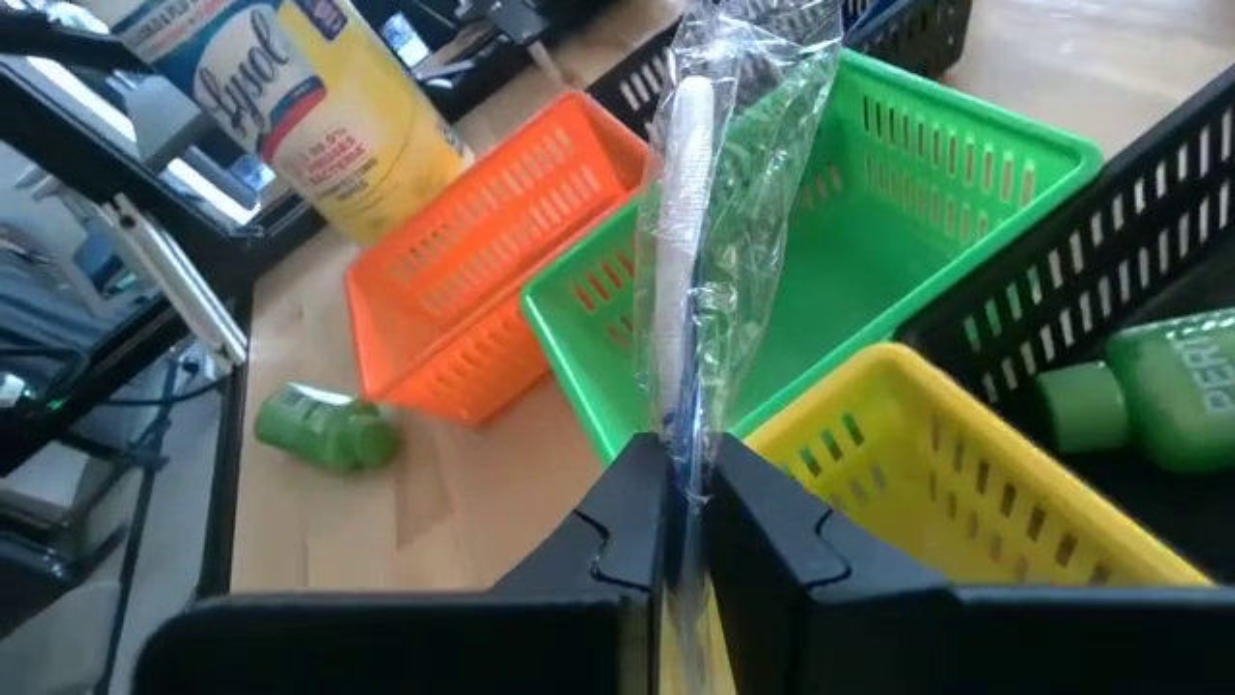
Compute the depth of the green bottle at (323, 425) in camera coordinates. 31.3 cm
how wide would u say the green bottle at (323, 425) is 3.6 cm
